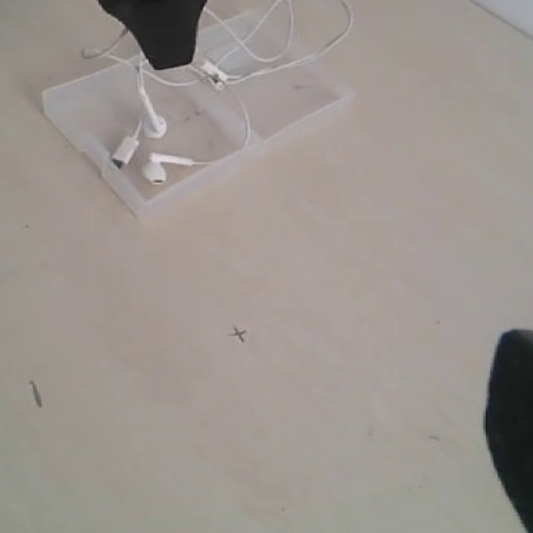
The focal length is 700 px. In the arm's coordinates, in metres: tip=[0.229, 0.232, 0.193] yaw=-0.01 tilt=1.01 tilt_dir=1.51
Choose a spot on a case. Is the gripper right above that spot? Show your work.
Case: at (305, 110)
Going straight down, the gripper lands: below the picture
Error right in the picture ~ 0.099 m
Error up in the picture ~ 0.310 m
Picture right, in the arm's axes = (cos(yaw), sin(yaw)) = (cos(-0.01), sin(-0.01)) = (1.000, -0.010)
Picture up, in the arm's axes = (-sin(yaw), cos(yaw)) = (0.010, 1.000)
Move = error right * picture right + error up * picture up = 0.099 * (1.000, -0.010) + 0.310 * (0.010, 1.000) = (0.102, 0.309) m
Target = tip + move = (0.229, 0.232) + (0.102, 0.309) = (0.331, 0.541) m
Distance to move = sqrt(0.102**2 + 0.309**2) = 0.325 m
Lined up (within 0.02 m)? 0.325 >= 0.02, so no
